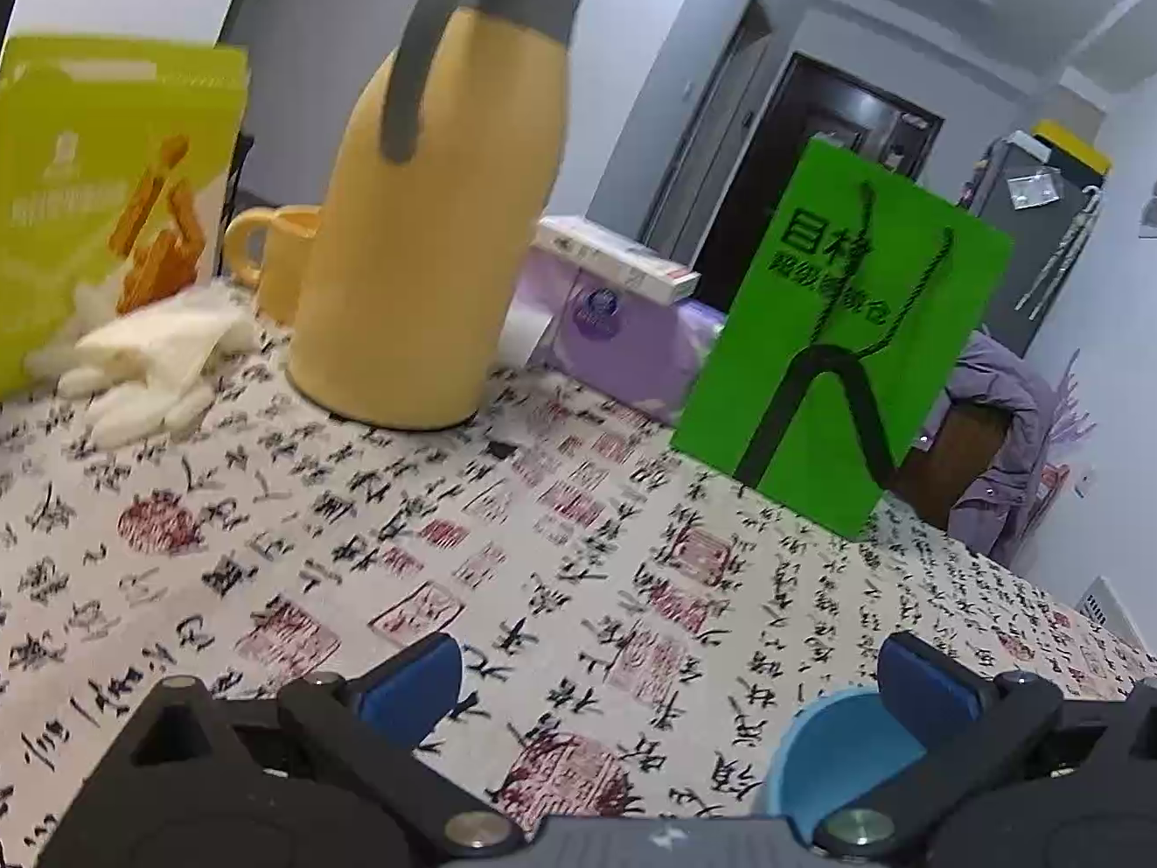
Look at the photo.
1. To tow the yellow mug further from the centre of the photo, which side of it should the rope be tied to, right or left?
Left.
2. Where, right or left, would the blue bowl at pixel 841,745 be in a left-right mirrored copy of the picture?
Left.
